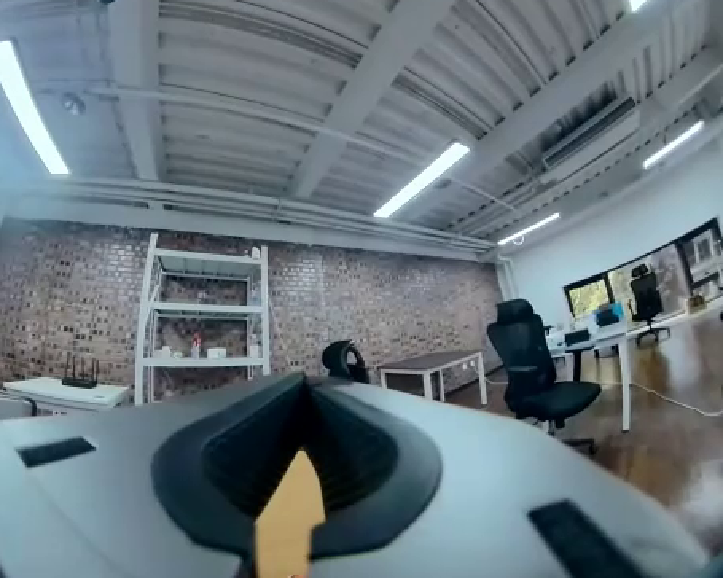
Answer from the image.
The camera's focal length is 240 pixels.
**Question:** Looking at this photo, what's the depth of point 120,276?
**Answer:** 1.67 meters

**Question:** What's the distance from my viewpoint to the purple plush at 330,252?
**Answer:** Not in view

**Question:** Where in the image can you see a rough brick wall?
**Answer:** 400,301

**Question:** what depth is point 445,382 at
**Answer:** 3.80 meters

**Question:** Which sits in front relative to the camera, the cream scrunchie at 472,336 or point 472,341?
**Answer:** Not found

